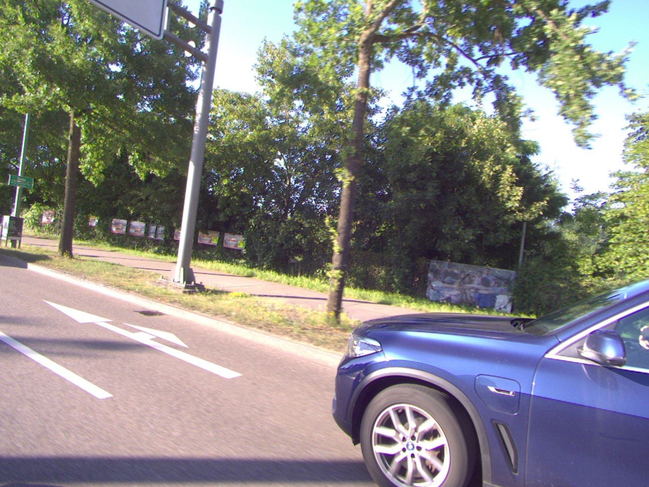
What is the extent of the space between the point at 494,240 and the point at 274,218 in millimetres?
10383

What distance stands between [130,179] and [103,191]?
12.3 ft

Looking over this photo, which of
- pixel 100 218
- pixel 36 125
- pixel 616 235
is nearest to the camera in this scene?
pixel 616 235

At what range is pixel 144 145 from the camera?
14036mm

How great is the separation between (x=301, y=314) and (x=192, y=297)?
2720 millimetres

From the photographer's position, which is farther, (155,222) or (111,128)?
(155,222)

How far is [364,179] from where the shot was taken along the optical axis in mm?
15982

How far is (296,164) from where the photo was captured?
60.9 ft

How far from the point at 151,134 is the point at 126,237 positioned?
1410 centimetres

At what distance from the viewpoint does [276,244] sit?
19442 millimetres

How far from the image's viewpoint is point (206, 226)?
20.8m

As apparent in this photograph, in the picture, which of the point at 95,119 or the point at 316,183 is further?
the point at 316,183

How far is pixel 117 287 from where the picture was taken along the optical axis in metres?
9.37

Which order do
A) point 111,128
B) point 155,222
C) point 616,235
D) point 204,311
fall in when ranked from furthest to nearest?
point 155,222
point 616,235
point 111,128
point 204,311

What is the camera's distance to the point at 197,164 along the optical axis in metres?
10.4

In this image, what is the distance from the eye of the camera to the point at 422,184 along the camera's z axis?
15146 millimetres

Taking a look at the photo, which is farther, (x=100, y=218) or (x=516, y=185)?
(x=100, y=218)

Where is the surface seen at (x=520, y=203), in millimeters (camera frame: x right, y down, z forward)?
(7672, -1489, 15778)

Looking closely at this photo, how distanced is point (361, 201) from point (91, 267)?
9990 mm

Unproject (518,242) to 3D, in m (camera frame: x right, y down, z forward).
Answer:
(8.25, -0.03, 17.11)

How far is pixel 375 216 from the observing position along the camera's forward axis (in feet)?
63.2

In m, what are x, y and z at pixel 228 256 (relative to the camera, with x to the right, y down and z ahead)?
(-5.45, 0.72, 22.78)

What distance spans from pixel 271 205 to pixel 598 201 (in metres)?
14.8
